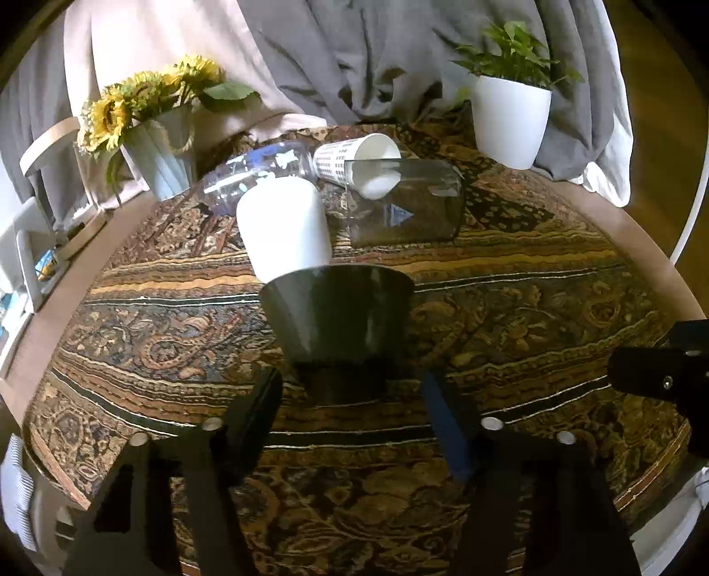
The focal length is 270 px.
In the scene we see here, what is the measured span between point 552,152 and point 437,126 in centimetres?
23.3

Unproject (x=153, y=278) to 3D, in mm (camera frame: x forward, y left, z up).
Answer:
(232, 210, 23)

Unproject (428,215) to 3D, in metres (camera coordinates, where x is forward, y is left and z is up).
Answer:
(0.198, -0.060, 0.066)

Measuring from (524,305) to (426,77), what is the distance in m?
0.43

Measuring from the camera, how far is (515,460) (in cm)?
5.5

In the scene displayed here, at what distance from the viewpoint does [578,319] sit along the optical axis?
151 millimetres

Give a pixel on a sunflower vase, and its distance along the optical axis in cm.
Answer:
(155, 133), 30.1 cm

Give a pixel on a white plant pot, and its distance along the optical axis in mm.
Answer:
(510,120), 293 mm

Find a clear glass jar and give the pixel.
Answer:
(403, 204)

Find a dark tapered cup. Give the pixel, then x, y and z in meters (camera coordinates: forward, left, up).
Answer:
[339, 317], at (0.103, 0.005, -0.006)

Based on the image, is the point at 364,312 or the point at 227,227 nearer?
the point at 364,312

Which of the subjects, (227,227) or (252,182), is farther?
(227,227)

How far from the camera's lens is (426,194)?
187 mm

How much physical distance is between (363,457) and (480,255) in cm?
17.7

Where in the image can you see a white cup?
[286,231]

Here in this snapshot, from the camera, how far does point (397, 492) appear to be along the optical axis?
10.0 centimetres

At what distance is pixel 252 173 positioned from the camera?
25.5 cm

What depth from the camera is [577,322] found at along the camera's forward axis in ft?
0.49

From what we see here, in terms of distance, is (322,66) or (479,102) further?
(322,66)

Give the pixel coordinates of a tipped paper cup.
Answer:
(355, 155)

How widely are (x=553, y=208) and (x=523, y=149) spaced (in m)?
0.15

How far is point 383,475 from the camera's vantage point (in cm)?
10.7

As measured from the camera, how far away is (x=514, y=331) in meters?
0.15
